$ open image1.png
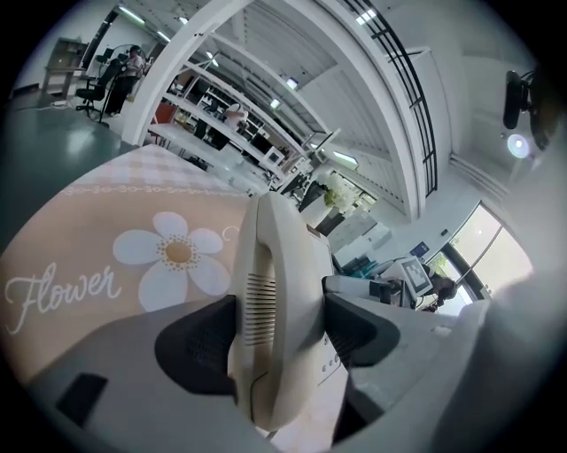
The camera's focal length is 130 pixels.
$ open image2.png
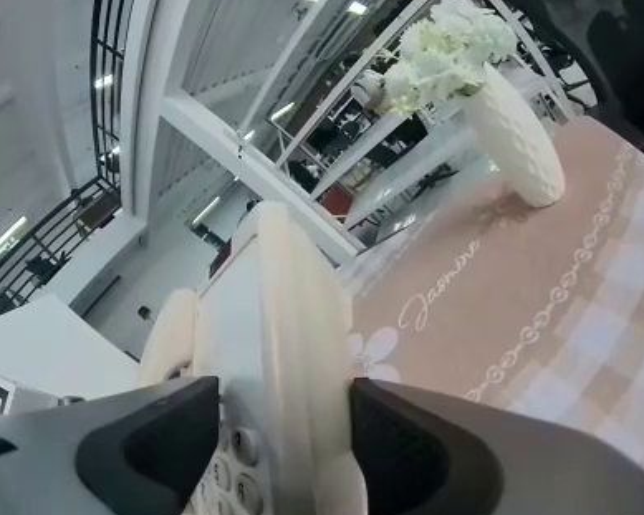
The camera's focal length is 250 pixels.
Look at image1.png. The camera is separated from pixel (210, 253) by 21 cm.
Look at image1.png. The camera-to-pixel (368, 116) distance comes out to 170 cm.
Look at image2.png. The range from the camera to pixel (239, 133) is 189 cm.
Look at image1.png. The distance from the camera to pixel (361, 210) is 346 cm.
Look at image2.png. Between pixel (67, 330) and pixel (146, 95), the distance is 223 cm.
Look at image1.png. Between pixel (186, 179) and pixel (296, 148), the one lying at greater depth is pixel (296, 148).
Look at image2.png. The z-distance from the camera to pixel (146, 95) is 168 cm.
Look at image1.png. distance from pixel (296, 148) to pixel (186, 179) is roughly 150 cm
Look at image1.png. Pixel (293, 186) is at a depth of 248 cm.
